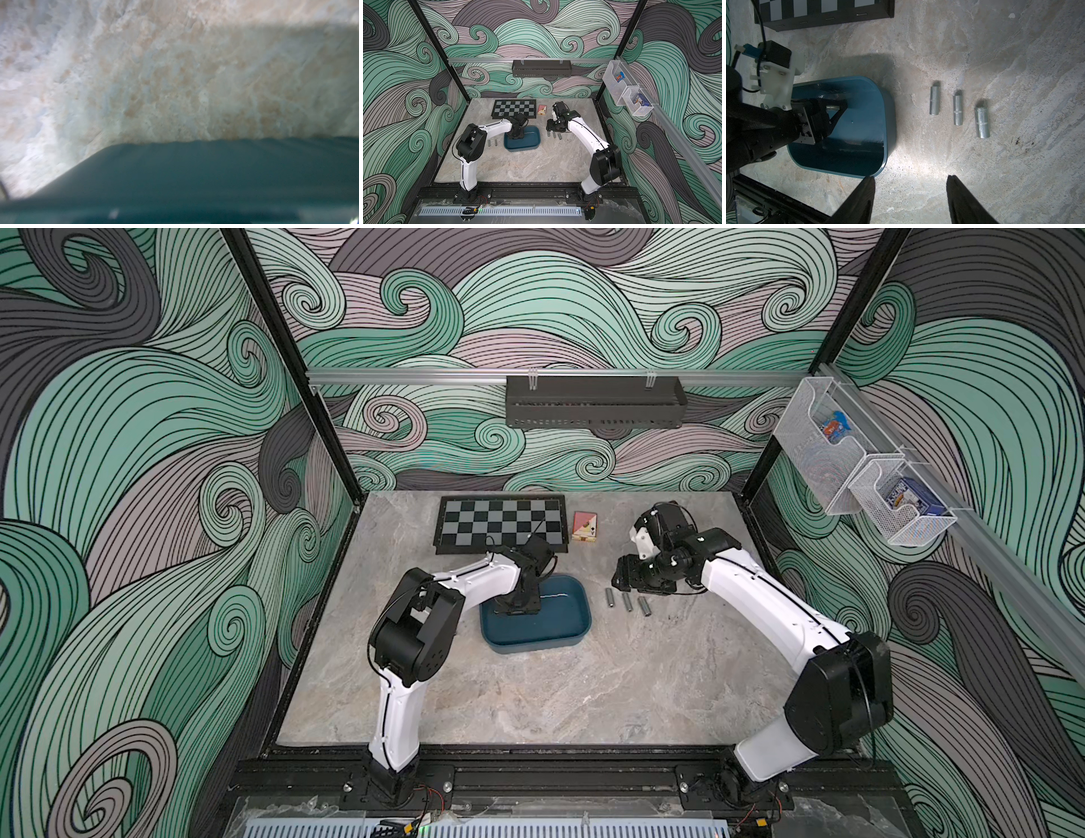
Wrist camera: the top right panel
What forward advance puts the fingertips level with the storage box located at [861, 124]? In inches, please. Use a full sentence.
The along-axis distance from the fingertips to the storage box located at [861, 124] works out to 6.9 inches.
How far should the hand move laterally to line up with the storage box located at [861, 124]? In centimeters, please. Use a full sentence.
For the fingers to line up with the storage box located at [861, 124], the hand should shift 10.4 centimeters to the left.
